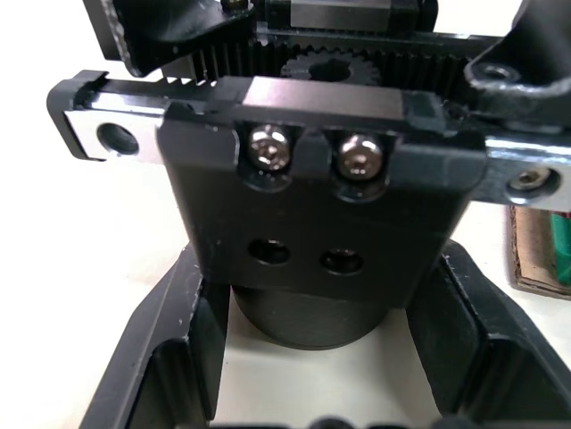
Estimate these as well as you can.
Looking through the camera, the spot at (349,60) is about 56 mm away.
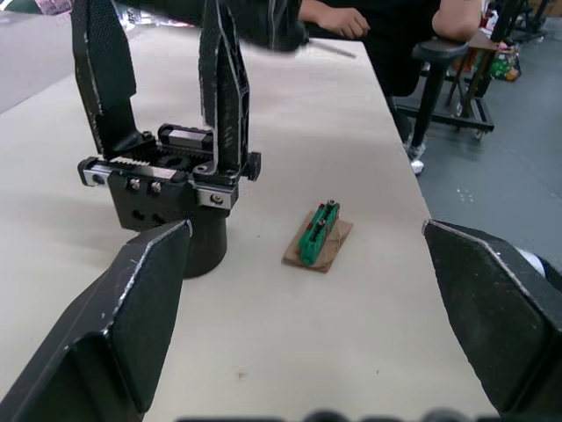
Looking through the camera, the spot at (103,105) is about 145 mm away.
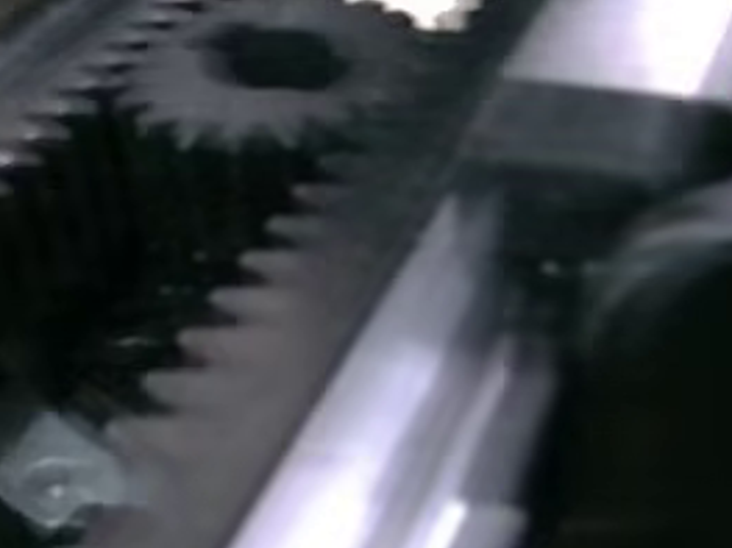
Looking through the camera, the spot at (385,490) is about 45 mm away.
